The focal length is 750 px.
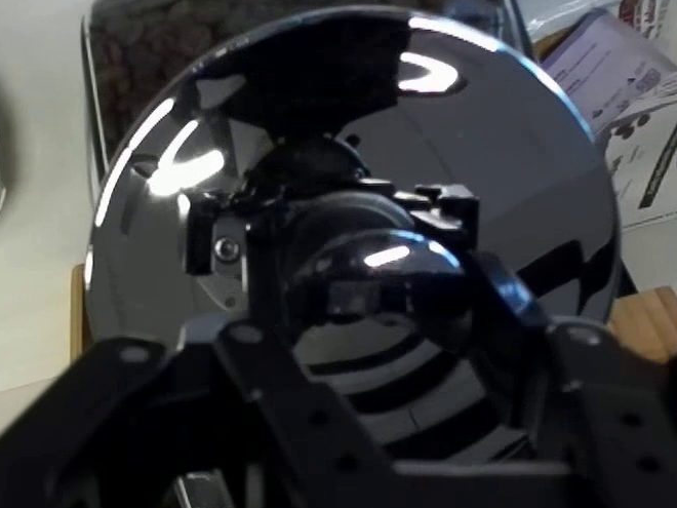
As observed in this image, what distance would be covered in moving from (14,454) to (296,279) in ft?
0.248

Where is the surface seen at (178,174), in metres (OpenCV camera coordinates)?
(-0.040, -0.020, 0.184)

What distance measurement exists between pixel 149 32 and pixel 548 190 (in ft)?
0.400

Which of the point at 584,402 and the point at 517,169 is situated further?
the point at 517,169

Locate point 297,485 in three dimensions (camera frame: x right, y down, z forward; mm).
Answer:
(-5, 26, 86)

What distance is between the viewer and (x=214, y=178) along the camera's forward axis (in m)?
0.186

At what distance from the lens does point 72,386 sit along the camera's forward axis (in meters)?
0.107

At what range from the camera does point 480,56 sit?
0.609ft

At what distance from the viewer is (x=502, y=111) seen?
192 millimetres

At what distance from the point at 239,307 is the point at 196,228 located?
0.96 inches

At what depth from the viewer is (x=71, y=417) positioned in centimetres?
10.0

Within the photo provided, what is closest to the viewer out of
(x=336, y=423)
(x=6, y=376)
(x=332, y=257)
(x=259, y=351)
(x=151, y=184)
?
(x=336, y=423)

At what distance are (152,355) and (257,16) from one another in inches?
5.14

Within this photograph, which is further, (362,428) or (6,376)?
(6,376)

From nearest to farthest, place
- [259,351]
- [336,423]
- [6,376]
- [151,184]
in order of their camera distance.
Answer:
[336,423], [259,351], [151,184], [6,376]

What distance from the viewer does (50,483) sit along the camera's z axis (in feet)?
0.287

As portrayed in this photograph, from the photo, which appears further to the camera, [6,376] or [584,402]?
[6,376]

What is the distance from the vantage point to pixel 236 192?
0.603 ft

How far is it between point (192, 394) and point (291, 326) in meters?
0.041

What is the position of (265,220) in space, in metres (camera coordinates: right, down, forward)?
(-0.017, -0.008, 0.171)

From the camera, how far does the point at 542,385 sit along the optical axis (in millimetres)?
131

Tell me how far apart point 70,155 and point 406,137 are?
22.7 cm

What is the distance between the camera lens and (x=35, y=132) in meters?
0.341
